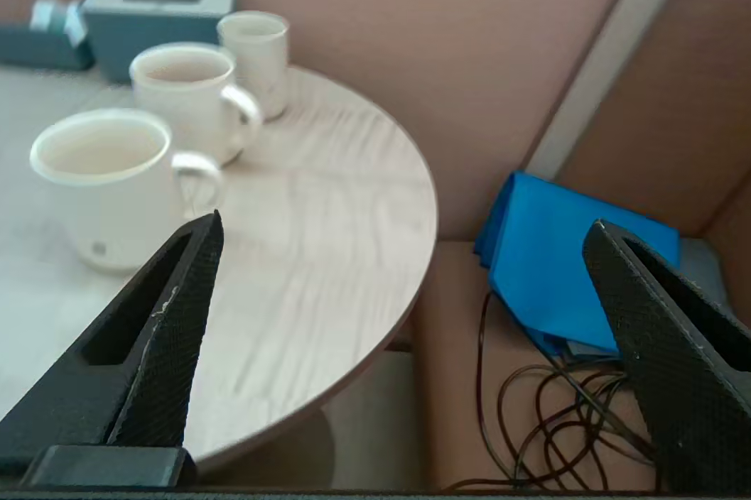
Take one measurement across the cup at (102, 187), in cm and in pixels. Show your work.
Real span ≈ 10.2 cm
Endpoints: (64, 226), (166, 125)
Span in the image = sqrt((166 - 64)^2 + (226 - 125)^2) = 144 px
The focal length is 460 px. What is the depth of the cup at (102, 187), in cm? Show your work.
Depth = focal length * real span / span in the image = 460 * 10.2 / 144 = 32.6 cm
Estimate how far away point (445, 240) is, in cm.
96.0
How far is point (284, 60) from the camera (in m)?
0.517
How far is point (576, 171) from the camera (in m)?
0.748
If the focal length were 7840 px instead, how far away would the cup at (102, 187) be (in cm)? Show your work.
Depth = focal length * real span / span in the image = 7840 * 10.2 / 144 = 555.3 cm
